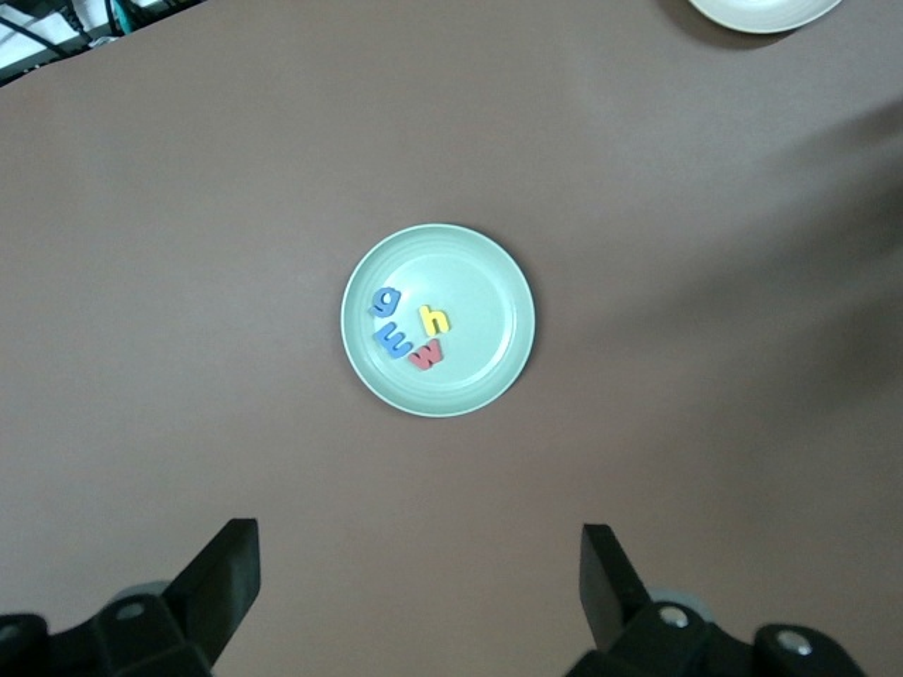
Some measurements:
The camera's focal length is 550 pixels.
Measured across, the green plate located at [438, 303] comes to 199 millimeters.
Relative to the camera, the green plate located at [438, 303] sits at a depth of 581 millimeters.
